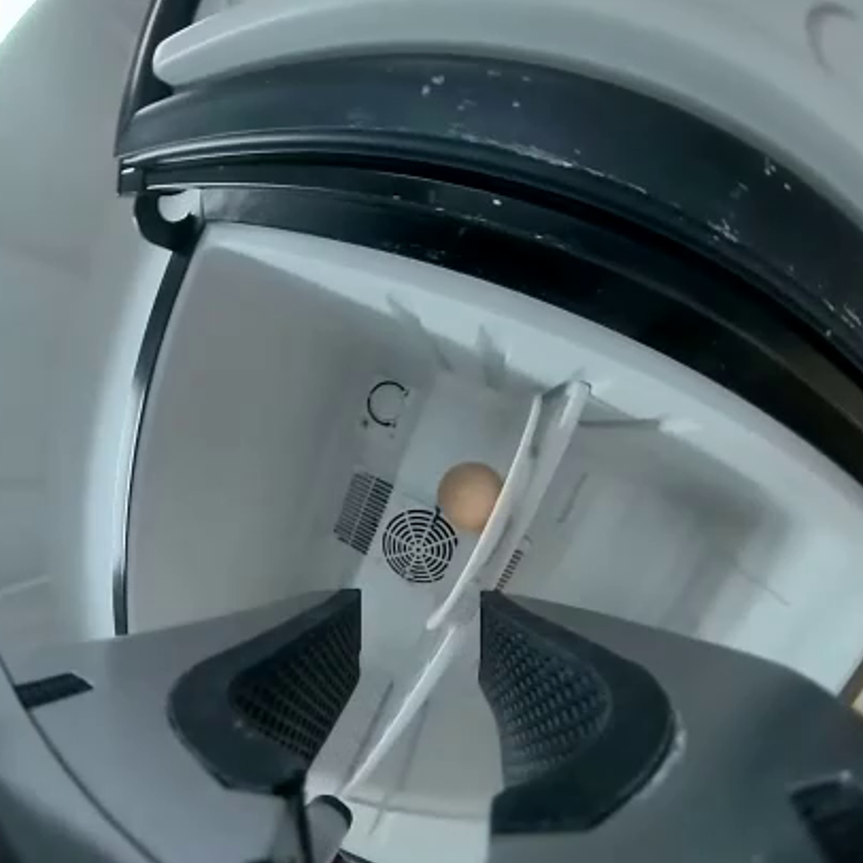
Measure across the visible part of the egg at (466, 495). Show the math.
True size ≈ 3.9 cm
Edge pixels: (453, 525), (481, 463)
Size in pixels = sqrt((481 - 453)^2 + (525 - 463)^2) = 68 px
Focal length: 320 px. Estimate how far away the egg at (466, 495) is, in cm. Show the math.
Depth = focal length * true size / size in pixels = 320 * 3.9 / 68 = 18.4 cm
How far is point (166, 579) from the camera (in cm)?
19.5
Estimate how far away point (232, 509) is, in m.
0.24
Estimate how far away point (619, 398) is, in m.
0.12
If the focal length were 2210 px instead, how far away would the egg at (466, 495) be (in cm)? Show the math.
Depth = focal length * true size / size in pixels = 2210 * 3.9 / 68 = 126.8 cm
